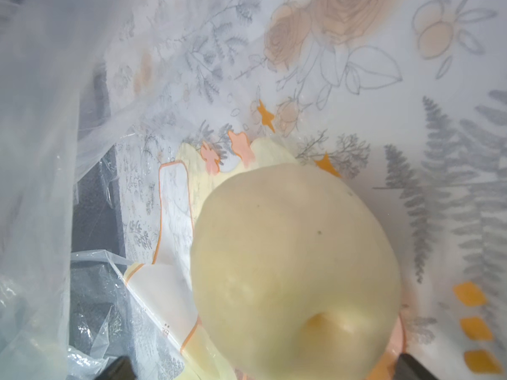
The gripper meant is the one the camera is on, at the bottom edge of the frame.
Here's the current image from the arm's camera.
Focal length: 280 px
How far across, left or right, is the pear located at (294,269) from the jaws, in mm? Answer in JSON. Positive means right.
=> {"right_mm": 10}
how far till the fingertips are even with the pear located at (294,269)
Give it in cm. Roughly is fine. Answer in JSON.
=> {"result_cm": 1}
